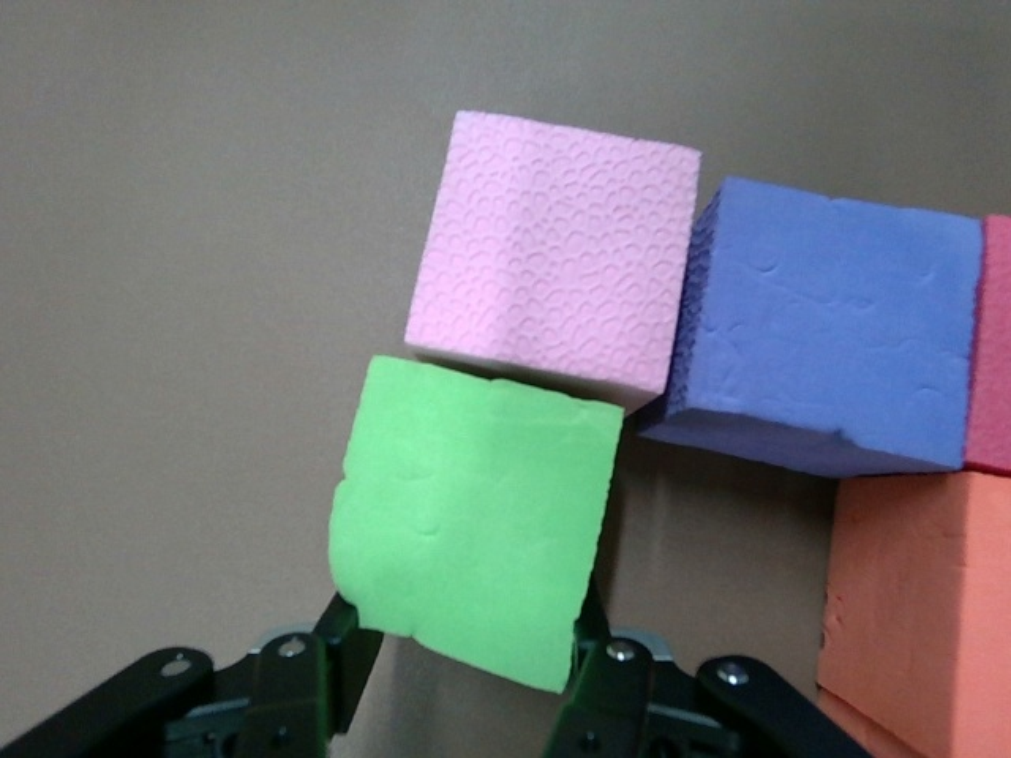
need width of the green block at pixel (x=471, y=496)
[cm] Leave out the unit. 5.7
Before I do anything, I need to know how wide the pink block at pixel (x=553, y=272) is. [cm] Leave out the unit. 5.8
How far into the scene is the pink block at pixel (x=553, y=272), counting from the camera, in cm? Leave out the unit. 13.9
